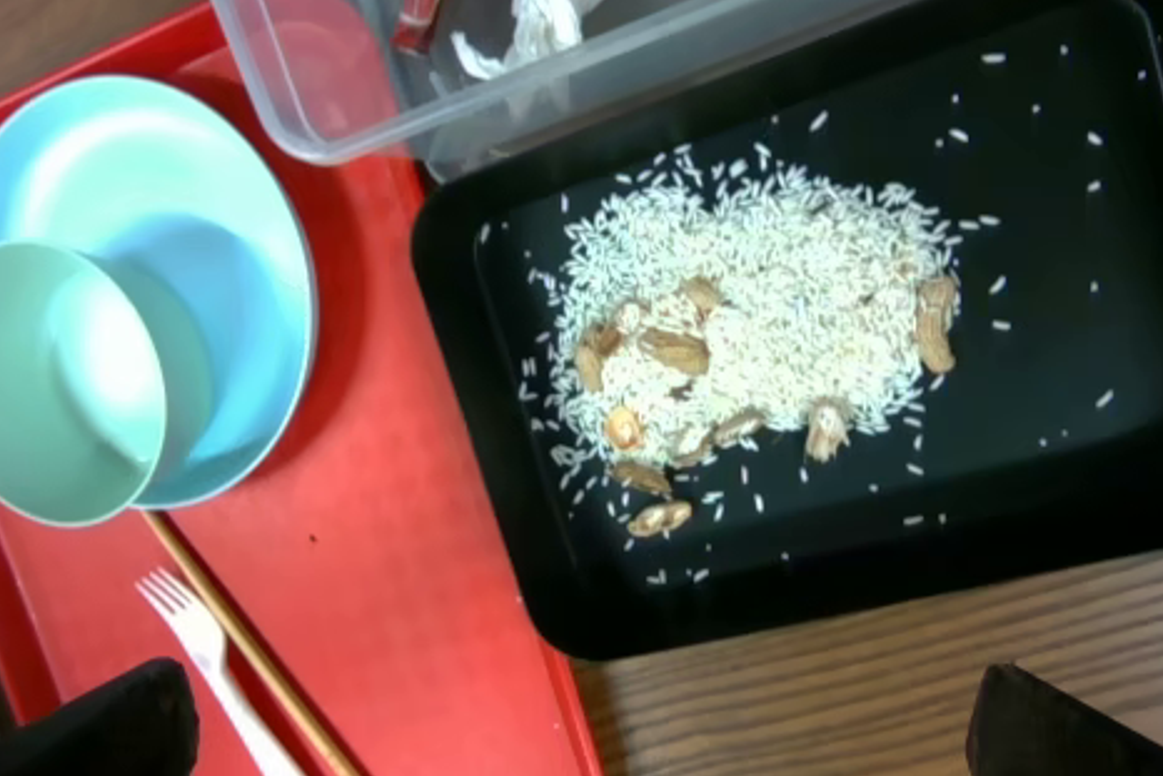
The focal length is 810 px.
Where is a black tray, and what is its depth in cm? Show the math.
Location: (1069, 482)
Edge pixels: (818, 43), (939, 589)
Apparent size = sqrt((939 - 818)**2 + (589 - 43)**2) = 559 px
Physical size ~ 19.0 cm
Distance from the camera = focal length * physical size / apparent size = 810 * 19.0 / 559 = 27.5 cm
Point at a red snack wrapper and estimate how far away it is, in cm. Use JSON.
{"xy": [420, 3], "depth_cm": 30.0}
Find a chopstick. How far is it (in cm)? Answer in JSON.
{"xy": [270, 672], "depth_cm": 38.2}
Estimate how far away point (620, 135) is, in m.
0.286
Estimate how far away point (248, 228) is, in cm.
34.6
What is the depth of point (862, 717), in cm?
32.7
